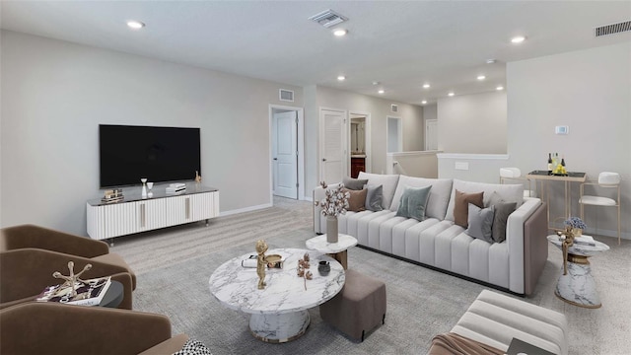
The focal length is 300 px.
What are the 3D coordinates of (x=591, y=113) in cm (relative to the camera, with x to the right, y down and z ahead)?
(395, -91, 424)

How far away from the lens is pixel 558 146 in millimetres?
4531

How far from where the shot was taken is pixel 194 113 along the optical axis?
16.6 feet

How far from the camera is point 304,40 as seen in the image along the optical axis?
383 centimetres

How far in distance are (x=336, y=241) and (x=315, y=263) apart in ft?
1.12

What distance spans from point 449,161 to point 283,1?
4166 mm

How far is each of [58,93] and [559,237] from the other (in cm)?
577

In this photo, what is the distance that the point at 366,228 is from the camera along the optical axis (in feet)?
12.0

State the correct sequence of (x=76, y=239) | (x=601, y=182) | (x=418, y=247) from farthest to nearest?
1. (x=601, y=182)
2. (x=418, y=247)
3. (x=76, y=239)

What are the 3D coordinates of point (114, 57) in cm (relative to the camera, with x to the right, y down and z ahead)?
(-285, -170, 420)

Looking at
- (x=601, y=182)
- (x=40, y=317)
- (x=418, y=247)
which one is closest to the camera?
(x=40, y=317)

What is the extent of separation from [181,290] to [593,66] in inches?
235

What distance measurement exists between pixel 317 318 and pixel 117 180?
3681 mm

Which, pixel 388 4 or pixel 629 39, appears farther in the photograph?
pixel 629 39

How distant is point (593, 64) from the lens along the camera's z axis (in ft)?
13.7

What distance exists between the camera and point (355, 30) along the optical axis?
349 centimetres

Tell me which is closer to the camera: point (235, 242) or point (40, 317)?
point (40, 317)

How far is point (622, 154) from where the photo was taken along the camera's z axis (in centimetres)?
405

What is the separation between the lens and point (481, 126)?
7.67 metres

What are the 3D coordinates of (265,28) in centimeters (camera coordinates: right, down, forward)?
(-57, -171, 339)

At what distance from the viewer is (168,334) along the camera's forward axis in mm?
1382

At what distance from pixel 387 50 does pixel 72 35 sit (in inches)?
161
